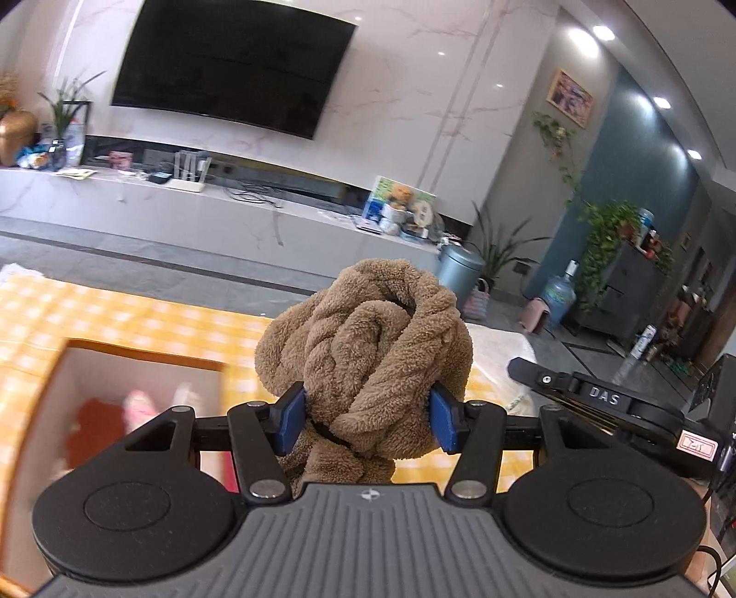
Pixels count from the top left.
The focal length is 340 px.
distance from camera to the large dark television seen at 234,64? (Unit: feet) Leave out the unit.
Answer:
4.0
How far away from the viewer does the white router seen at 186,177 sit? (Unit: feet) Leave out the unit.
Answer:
4.9
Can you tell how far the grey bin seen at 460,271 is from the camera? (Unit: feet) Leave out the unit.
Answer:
5.5
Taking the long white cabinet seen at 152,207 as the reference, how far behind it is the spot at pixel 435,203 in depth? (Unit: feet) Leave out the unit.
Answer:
1.9
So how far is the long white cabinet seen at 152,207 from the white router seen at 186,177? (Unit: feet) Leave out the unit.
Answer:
0.8
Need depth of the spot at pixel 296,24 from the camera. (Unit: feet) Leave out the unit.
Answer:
3.8
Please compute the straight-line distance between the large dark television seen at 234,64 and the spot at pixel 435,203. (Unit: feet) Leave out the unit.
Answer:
4.4
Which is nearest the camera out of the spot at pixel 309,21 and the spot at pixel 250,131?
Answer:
spot at pixel 309,21
